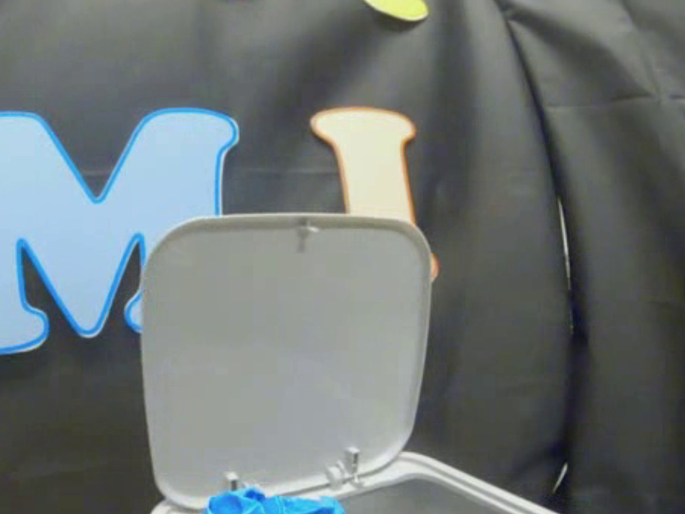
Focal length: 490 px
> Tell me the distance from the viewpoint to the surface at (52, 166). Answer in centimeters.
50
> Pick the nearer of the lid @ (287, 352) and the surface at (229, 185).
lid @ (287, 352)
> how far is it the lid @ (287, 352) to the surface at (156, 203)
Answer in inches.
14
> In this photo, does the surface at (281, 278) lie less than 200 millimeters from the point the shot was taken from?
nope
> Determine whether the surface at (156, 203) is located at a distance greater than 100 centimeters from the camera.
nope
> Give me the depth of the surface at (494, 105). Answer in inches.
35
